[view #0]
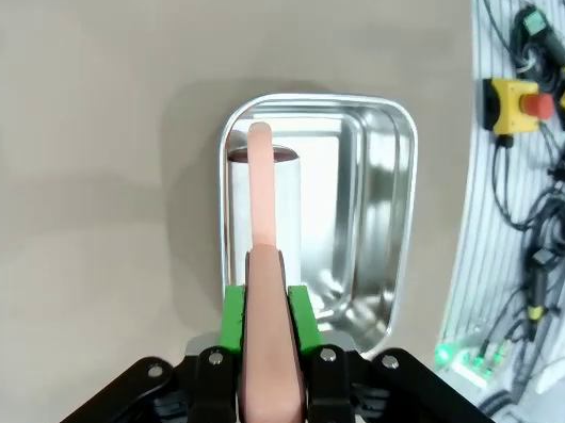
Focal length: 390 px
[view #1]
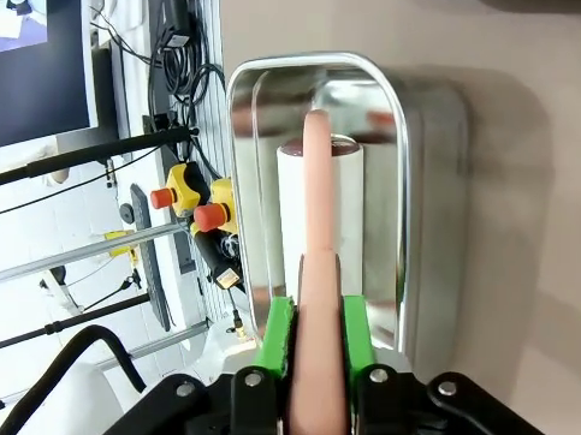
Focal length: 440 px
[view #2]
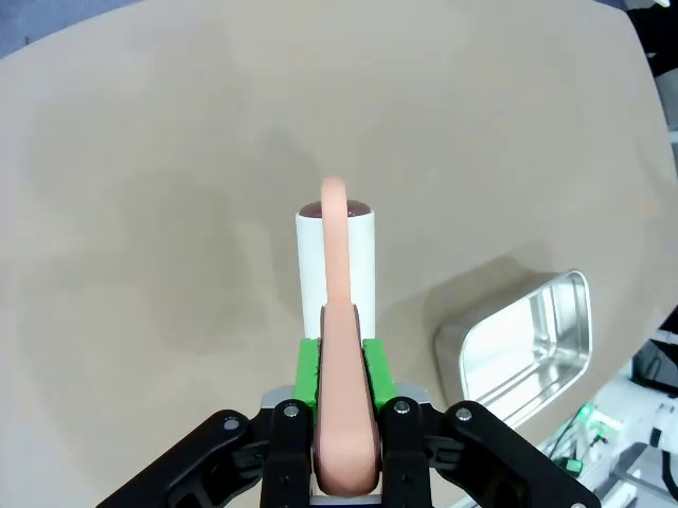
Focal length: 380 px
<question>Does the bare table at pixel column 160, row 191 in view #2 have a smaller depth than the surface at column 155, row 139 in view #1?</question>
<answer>Yep</answer>
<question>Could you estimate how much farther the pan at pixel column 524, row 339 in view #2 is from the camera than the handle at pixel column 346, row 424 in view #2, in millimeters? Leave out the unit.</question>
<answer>296</answer>
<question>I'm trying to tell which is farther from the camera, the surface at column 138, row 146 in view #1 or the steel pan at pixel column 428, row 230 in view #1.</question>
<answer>surface at column 138, row 146 in view #1</answer>
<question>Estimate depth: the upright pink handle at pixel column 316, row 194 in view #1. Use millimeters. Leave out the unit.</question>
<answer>168</answer>
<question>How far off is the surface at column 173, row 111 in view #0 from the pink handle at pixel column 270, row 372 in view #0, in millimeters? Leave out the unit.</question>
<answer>184</answer>
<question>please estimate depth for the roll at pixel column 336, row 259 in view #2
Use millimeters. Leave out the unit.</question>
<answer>164</answer>
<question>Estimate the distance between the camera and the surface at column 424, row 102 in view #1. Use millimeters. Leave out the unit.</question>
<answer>152</answer>
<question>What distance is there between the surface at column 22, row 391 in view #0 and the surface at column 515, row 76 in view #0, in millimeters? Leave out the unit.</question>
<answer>758</answer>
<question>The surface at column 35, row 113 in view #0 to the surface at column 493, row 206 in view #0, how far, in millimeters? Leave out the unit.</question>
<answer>624</answer>
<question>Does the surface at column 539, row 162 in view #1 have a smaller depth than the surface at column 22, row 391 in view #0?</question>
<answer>Yep</answer>
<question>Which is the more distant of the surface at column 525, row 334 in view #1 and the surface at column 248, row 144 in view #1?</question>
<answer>surface at column 248, row 144 in view #1</answer>
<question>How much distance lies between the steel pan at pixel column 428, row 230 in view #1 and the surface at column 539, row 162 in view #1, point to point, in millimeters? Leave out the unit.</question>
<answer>53</answer>
